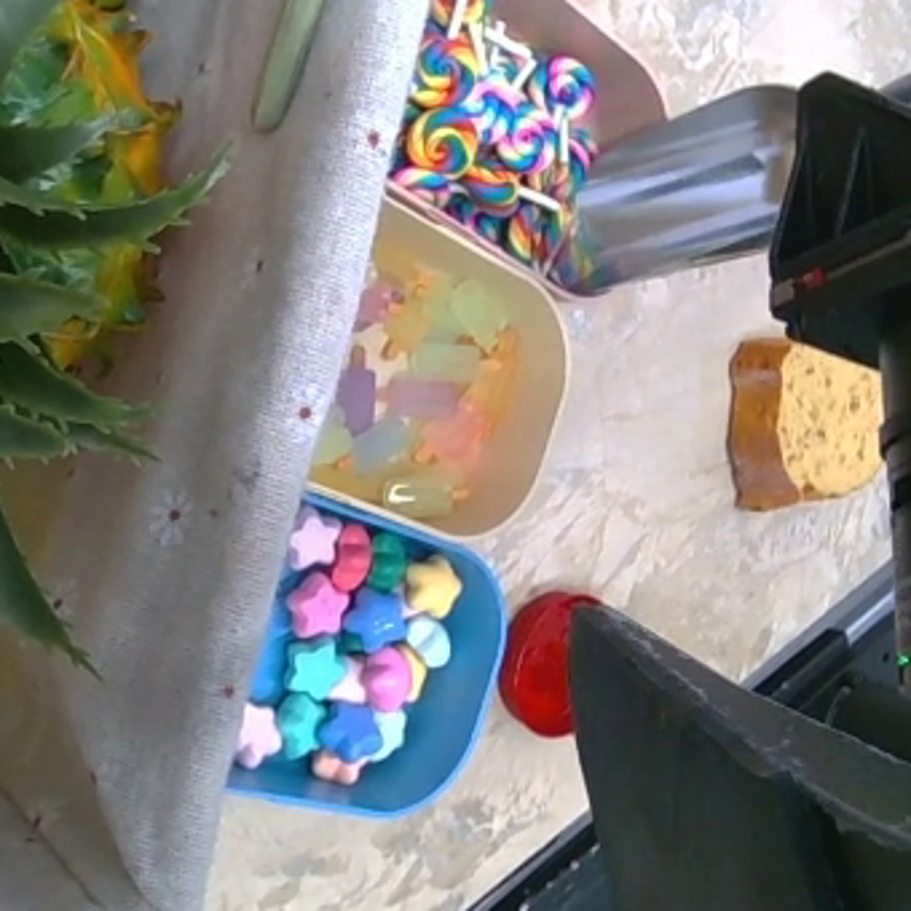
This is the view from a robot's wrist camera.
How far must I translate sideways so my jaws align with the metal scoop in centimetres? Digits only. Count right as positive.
+13.7
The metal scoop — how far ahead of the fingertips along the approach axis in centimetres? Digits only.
23.5
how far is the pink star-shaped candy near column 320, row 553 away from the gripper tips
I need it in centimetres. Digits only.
21.3
